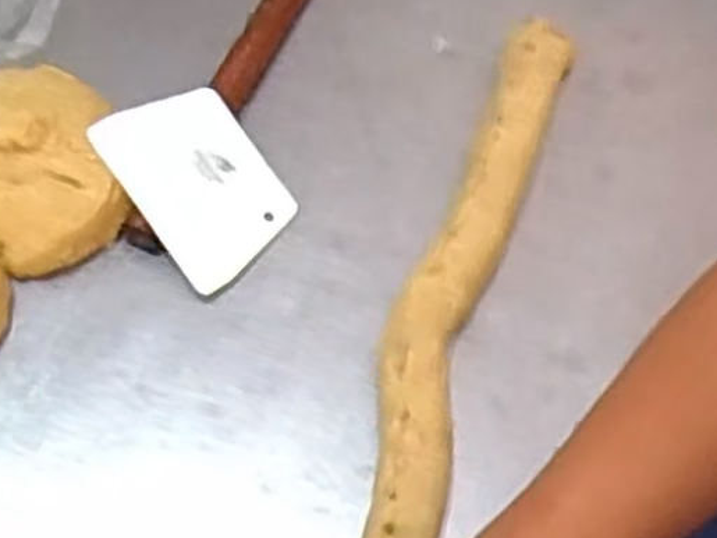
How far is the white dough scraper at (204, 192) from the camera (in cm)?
70.7
